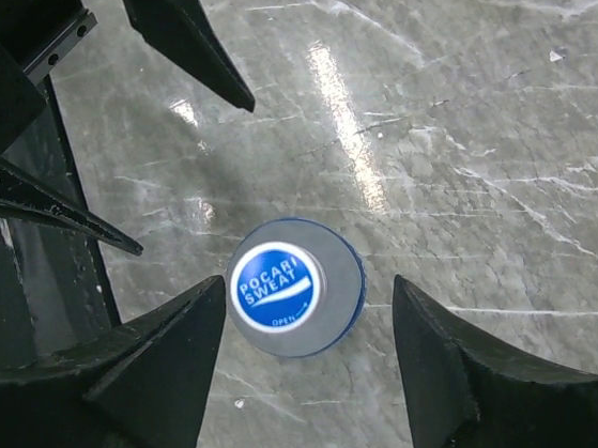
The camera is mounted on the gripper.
How much distance separates the camera from the spot at pixel column 77, row 166?
Answer:
14.8 inches.
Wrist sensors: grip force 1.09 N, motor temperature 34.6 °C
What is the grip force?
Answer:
1.09 N
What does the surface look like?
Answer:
It is a shiny grey marble-patterned surface with white veins.
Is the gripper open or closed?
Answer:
It is open
Give me the depth of the spot at pixel column 463, row 381.
Answer:
2.6 inches.
Can you tell how much farther the camera is from the spot at pixel column 575, row 72 than from the blue cap @ column 276, row 288?
Answer:
7.9 inches.
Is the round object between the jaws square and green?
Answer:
No, it is round, and coloured blue and white.
